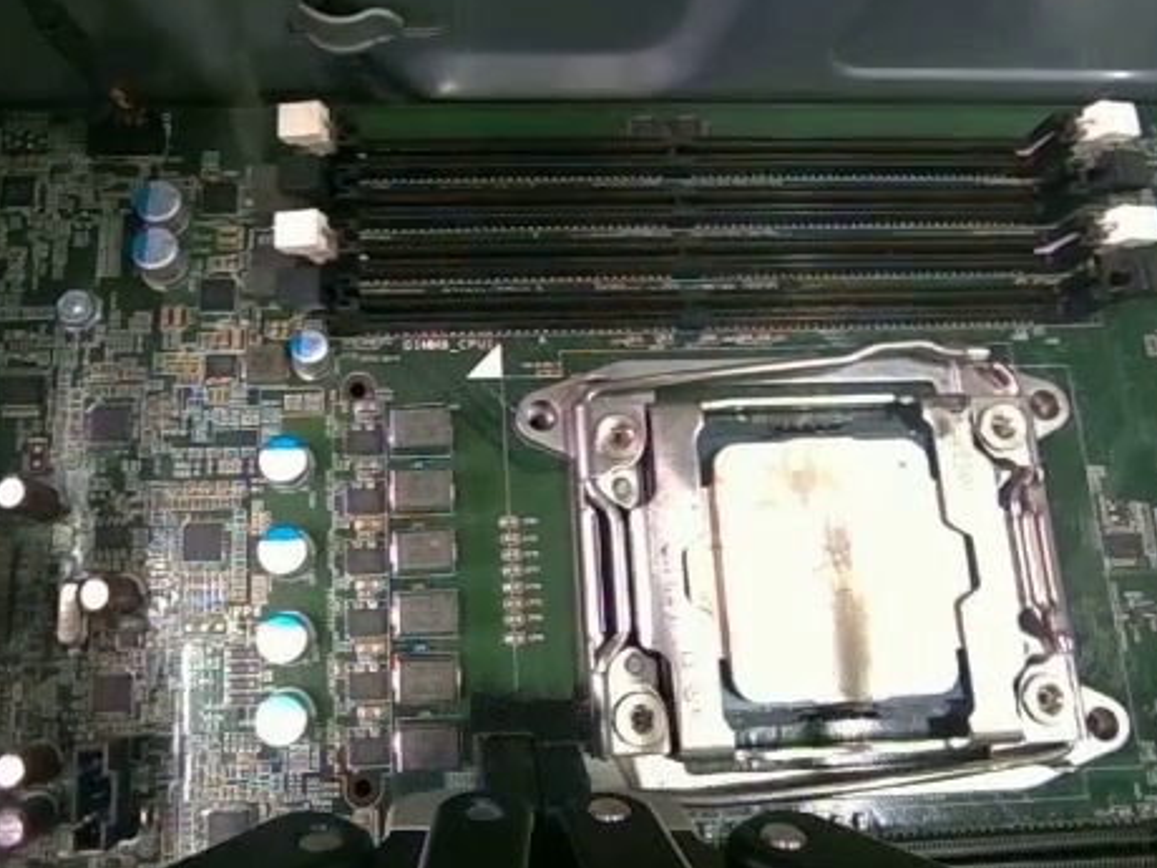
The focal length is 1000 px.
Looking at the picture, would you say the processor socket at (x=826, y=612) is left or right of the motherboard at (x=345, y=418)?
Right

To be placed on the processor socket, does the motherboard at (x=345, y=418) have to go down or up in the frame?
Down

Looking at the gripper camera image, is the processor socket narrower than 0.1 m? Reply YES or NO.
YES

